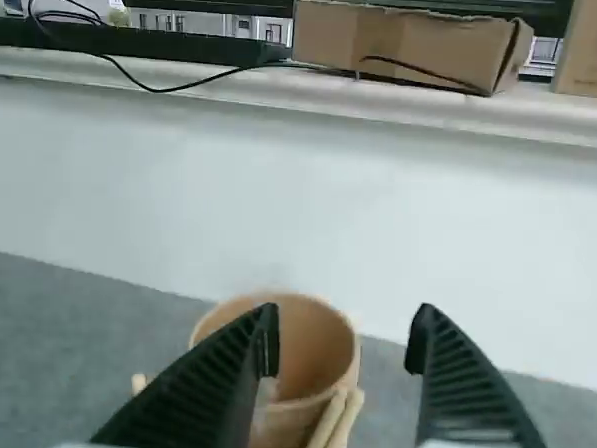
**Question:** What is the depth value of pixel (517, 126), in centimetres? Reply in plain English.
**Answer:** Pixel (517, 126) appears at a camera distance of 34.3 centimetres.

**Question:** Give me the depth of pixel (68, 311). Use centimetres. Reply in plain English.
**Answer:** The distance from the camera to pixel (68, 311) is 48.2 centimetres.

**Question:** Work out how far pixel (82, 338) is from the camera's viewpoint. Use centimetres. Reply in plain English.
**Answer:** From where the picture was taken, pixel (82, 338) is about 44.5 centimetres away.

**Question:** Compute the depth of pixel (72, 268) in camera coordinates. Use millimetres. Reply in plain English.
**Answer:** From the lens, pixel (72, 268) is about 559 millimetres away.

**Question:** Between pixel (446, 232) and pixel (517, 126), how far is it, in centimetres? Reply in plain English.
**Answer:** Measured point to point, pixel (517, 126) and pixel (446, 232) are 11.4 centimetres apart.

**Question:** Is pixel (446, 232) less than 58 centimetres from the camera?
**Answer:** yep

